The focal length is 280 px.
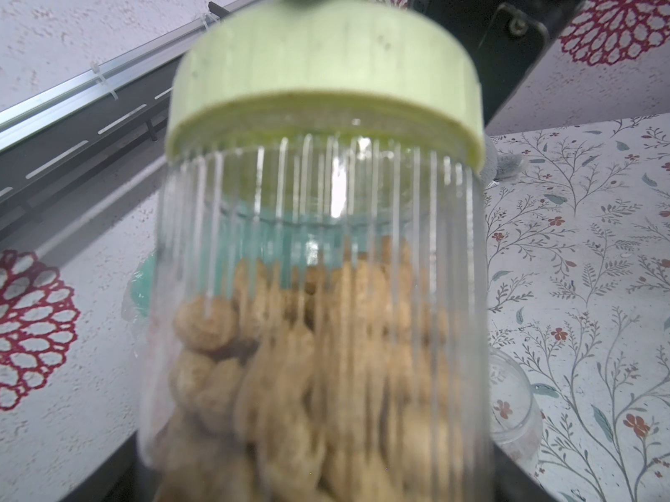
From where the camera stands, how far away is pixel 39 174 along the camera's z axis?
0.27 m

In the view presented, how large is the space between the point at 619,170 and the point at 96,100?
0.77 m

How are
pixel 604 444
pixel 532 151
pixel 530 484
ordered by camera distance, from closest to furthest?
pixel 530 484
pixel 604 444
pixel 532 151

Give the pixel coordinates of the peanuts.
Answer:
(302, 368)

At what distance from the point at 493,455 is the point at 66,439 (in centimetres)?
54.0

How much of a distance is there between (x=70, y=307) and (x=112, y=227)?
0.374 ft

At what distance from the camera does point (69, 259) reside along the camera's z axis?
0.35 metres

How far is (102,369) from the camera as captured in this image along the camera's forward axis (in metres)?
0.39

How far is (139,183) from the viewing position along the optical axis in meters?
0.41

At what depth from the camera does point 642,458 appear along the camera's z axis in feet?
0.84

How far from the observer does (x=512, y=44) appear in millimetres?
112

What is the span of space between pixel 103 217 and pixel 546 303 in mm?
602

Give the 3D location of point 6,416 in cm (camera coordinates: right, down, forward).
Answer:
(-40.3, 19.1, 31.5)

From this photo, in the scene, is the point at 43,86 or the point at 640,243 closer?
the point at 43,86

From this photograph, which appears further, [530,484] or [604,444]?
[604,444]

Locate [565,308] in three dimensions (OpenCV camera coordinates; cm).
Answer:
(27.4, 6.5, 35.8)

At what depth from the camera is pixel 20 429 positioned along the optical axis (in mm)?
326

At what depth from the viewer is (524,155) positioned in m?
0.57
